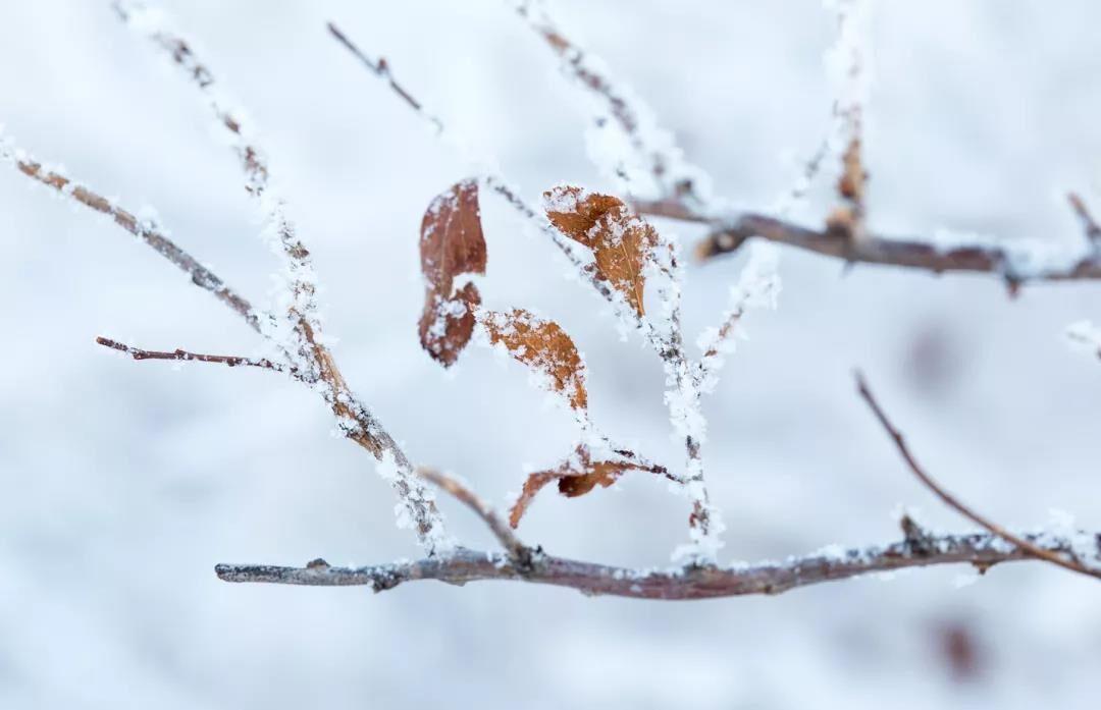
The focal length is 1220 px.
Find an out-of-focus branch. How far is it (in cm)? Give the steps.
Pixel: (137, 231)
Edge pixels: (13, 150), (258, 317)
Size in pixels = √((258 - 13)² + (317 - 150)²) = 297 px
Physical size ≈ 4.9 cm
Distance = focal length × physical size / size in pixels = 1220 × 4.9 / 297 = 20.1 cm
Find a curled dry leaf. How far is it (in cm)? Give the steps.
Pixel: (448, 265)
Edge pixels: (444, 367), (458, 184)
Size in pixels = √((458 - 444)² + (367 - 184)²) = 184 px
Physical size ≈ 3.2 cm
Distance = focal length × physical size / size in pixels = 1220 × 3.2 / 184 = 21.2 cm
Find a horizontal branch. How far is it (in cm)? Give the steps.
Pixel: (189, 357)
Edge pixels: (96, 341), (285, 368)
Size in pixels = √((285 - 96)² + (368 - 341)²) = 191 px
Physical size ≈ 3.3 cm
Distance = focal length × physical size / size in pixels = 1220 × 3.3 / 191 = 21.1 cm
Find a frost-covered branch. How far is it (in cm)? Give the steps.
Pixel: (645, 327)
Edge pixels: (332, 23), (720, 543)
Size in pixels = √((720 - 332)² + (543 - 23)²) = 649 px
Physical size ≈ 11.0 cm
Distance = focal length × physical size / size in pixels = 1220 × 11.0 / 649 = 20.7 cm
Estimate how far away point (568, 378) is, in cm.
21.4
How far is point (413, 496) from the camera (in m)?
0.213
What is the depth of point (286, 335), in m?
0.210
